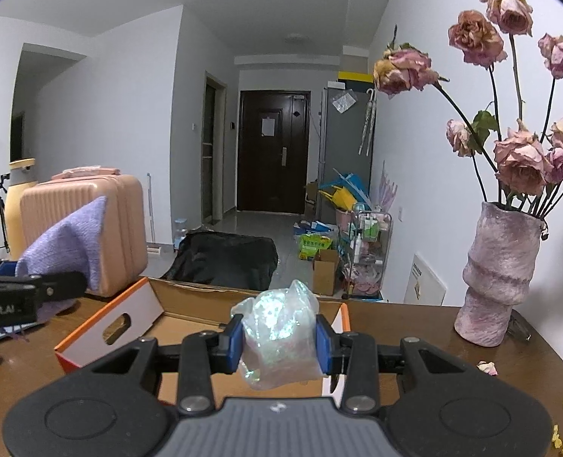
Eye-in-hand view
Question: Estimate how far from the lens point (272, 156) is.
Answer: Estimated at 184.1 in.

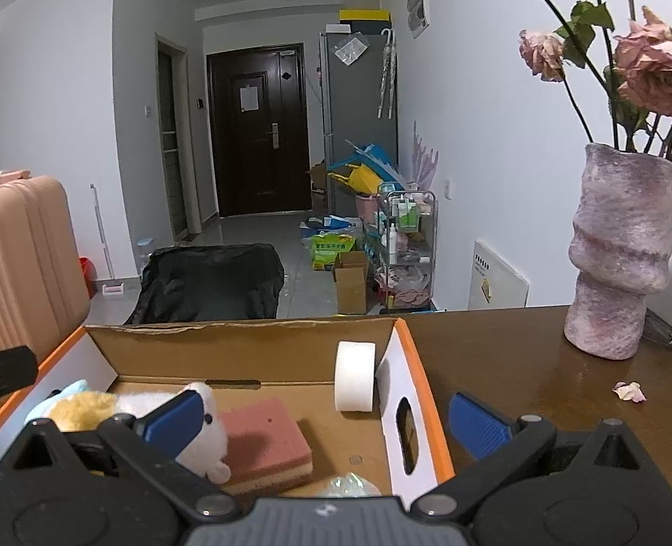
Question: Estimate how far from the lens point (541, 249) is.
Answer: Estimated at 35.8 in.

